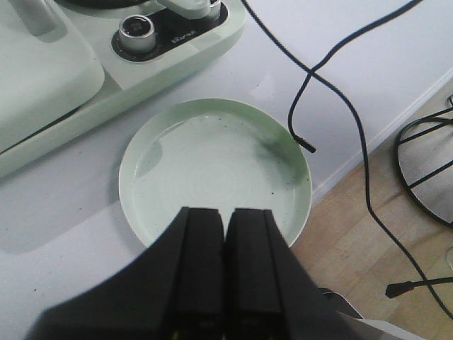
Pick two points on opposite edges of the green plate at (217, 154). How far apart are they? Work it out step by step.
Physical size ≈ 18.5 cm
Edges: (119, 173), (308, 171)
Size in the image = √((308 - 119)² + (173 - 171)²) = 189 px
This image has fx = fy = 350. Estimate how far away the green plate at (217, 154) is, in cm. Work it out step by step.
Depth = focal length · physical size / size in the image = 350 · 18.5 / 189 = 34.3 cm
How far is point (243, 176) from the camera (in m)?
0.36
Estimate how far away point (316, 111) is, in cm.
41.7
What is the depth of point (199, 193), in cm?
34.2
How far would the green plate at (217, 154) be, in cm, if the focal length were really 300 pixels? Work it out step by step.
Depth = focal length · physical size / size in the image = 300 · 18.5 / 189 = 29.4 cm
